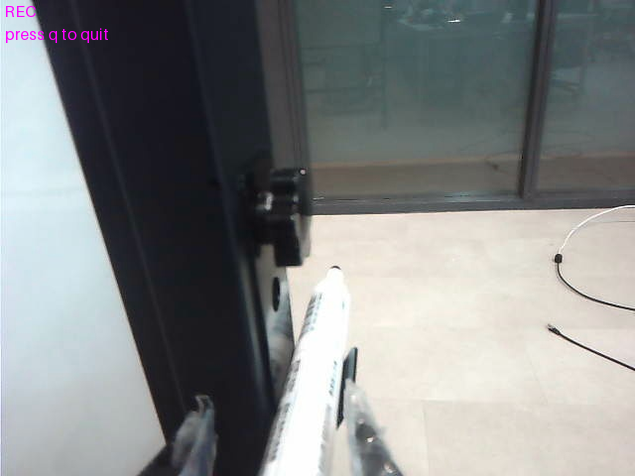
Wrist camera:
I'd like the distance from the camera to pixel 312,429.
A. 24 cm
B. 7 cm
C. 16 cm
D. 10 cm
D.
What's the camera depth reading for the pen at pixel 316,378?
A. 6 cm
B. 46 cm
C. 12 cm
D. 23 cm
C.
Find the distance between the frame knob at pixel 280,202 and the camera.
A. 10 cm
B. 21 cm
A.
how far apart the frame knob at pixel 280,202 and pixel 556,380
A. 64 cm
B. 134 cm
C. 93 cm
B.
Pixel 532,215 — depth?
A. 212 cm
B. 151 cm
A.
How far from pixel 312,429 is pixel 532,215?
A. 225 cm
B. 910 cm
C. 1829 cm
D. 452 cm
A.
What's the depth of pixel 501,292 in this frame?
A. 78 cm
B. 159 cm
B.
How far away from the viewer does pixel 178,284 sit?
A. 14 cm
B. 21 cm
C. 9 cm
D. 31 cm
C.
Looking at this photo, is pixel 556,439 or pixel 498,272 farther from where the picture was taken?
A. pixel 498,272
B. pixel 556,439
A.
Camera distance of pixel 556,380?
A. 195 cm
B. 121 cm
B.
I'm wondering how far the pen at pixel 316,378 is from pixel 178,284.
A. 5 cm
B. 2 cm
A.
